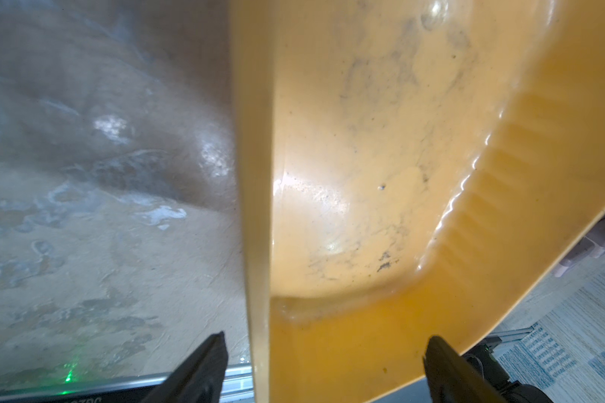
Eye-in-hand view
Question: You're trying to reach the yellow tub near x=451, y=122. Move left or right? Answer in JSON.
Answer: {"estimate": "right"}

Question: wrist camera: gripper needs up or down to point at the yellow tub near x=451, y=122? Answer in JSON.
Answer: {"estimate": "up"}

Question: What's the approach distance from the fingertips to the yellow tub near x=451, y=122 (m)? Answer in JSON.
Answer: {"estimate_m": 0.078}

